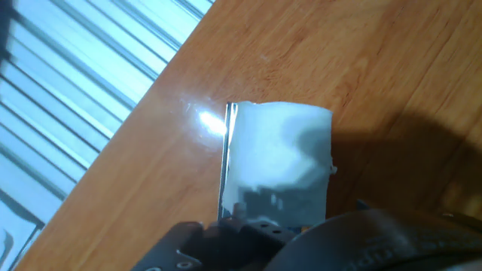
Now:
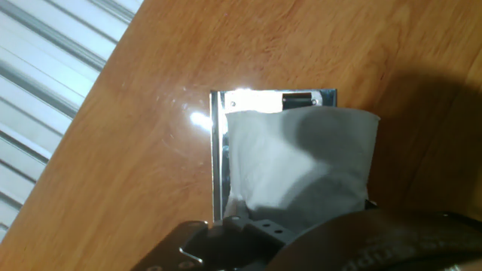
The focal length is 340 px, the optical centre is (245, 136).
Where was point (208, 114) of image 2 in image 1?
[223, 120]
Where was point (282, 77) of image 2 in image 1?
[276, 98]
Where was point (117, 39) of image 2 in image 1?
[168, 60]
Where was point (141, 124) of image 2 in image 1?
[177, 120]
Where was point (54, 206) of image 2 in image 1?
[111, 170]
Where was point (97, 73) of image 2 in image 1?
[151, 82]
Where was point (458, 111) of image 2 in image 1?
[394, 133]
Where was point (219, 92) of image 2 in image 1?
[233, 103]
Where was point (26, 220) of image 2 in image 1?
[91, 178]
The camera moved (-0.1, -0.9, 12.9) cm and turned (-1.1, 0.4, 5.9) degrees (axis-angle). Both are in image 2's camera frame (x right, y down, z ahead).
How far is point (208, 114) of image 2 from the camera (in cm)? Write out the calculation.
Match in image 1: (223, 120)
Lens distortion: small
Without the rotation = (223, 120) rotated by (1.1, -0.4, -5.9) degrees = (219, 116)
Shift in x = 219 - 208 = 11 px
Pixels from centre = 219 - 245 = -26 px
Depth = (focal length × move right - pixels from centre × move ahead) / shift = (340 × (-0.1) - (-26) × 12.9) / 11 = (-34 - (-335.4)) / 11 = 301.4 / 11 = 27.4 cm
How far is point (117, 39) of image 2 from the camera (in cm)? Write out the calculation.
Match in image 1: (168, 60)
Lens distortion: small
Without the rotation = (168, 60) rotated by (1.1, -0.4, -5.9) degrees = (157, 62)
Shift in x = 157 - 117 = 40 px
Pixels from centre = 157 - 245 = -88 px
Depth = (focal length × move right - pixels from centre × move ahead) / shift = (340 × (-0.1) - (-88) × 12.9) / 40 = (-34 - (-1135.2)) / 40 = 1101.2 / 40 = 27.5 cm
